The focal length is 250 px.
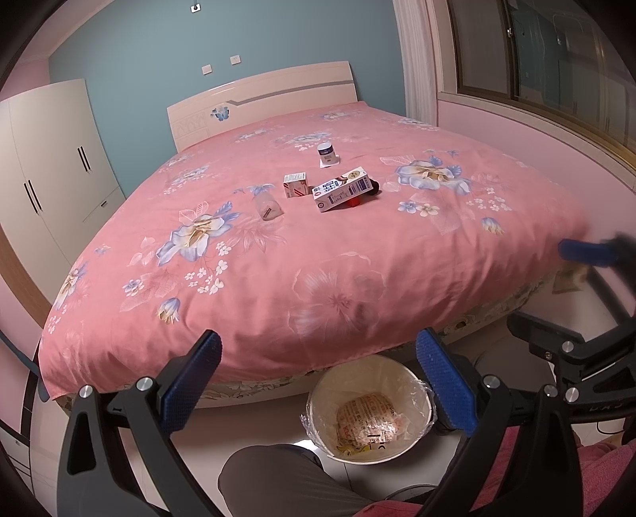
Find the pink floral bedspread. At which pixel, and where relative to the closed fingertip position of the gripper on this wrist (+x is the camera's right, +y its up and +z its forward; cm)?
[338,286], offset (2.6, 0.2, 22.7)

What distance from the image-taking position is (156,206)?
77.0 cm

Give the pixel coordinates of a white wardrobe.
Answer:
(52, 167)

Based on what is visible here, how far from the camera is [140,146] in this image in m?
1.78

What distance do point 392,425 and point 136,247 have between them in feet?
2.98

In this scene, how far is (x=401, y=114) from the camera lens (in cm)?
212.3

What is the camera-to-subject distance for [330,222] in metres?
0.46

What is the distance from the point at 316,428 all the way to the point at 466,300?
0.38 meters

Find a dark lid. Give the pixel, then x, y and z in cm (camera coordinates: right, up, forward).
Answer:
(375, 188), at (12.2, 16.8, 51.4)

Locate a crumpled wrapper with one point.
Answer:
(367, 423)

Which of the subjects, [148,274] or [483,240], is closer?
[483,240]

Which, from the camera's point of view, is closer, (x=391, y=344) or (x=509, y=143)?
(x=391, y=344)

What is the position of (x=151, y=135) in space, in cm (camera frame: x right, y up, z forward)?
(-170.9, 130.0, 175.0)

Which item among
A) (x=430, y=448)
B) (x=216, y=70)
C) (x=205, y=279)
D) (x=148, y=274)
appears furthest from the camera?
(x=216, y=70)

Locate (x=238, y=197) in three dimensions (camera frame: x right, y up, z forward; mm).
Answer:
(-227, 184, 626)

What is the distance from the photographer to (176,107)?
1.64 meters

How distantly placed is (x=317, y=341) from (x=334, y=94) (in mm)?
2322

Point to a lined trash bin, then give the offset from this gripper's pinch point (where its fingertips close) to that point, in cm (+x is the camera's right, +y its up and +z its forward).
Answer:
(320, 388), offset (0.0, -23.3, 34.8)

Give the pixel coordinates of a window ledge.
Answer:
(538, 121)

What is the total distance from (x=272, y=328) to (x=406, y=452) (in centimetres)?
59.1

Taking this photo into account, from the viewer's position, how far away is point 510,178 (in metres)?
0.51

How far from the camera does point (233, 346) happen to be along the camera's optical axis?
335mm

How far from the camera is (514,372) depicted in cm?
27.4
